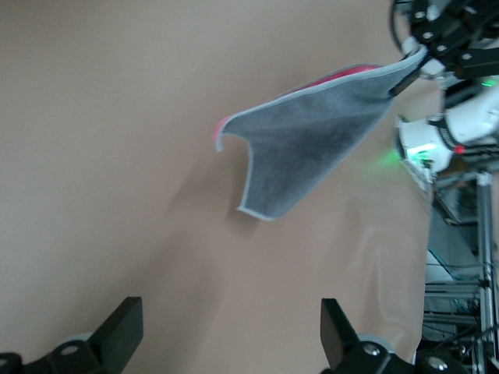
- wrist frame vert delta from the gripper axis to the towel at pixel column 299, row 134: 0.118m up
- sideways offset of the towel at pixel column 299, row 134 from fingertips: 0.077m to the right
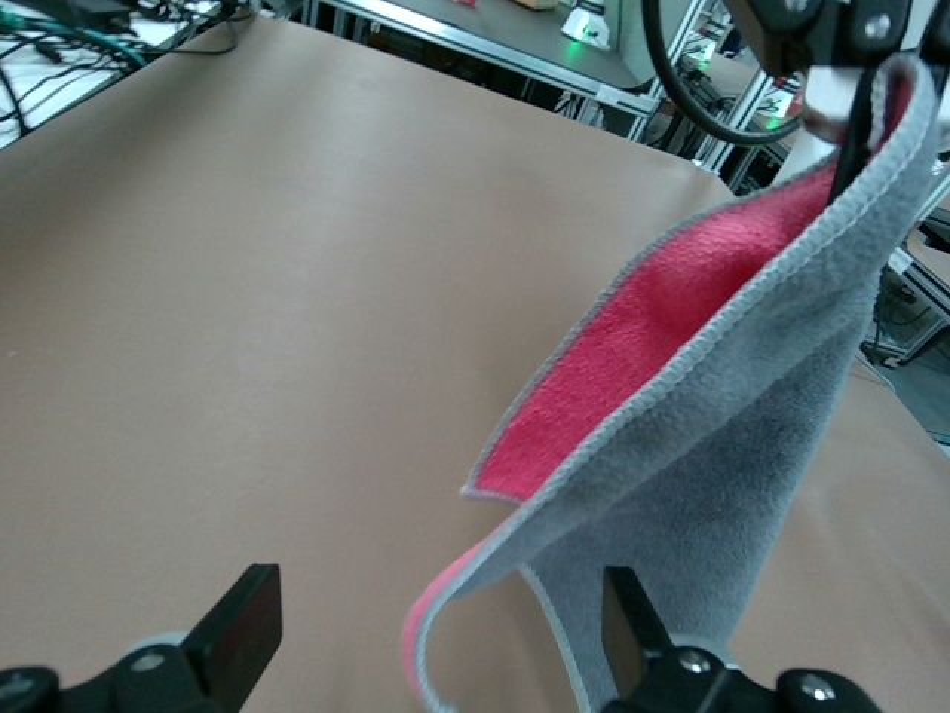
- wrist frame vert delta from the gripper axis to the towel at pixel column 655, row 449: 0.030m up
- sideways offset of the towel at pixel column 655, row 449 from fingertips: 0.070m to the right
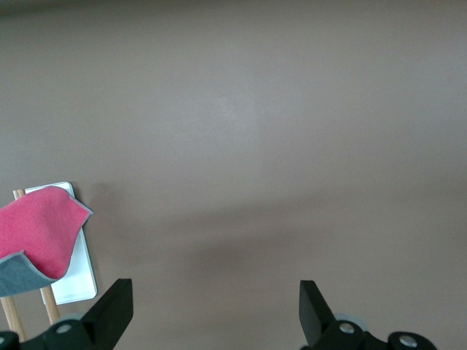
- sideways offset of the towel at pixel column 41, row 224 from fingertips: 0.306m to the left
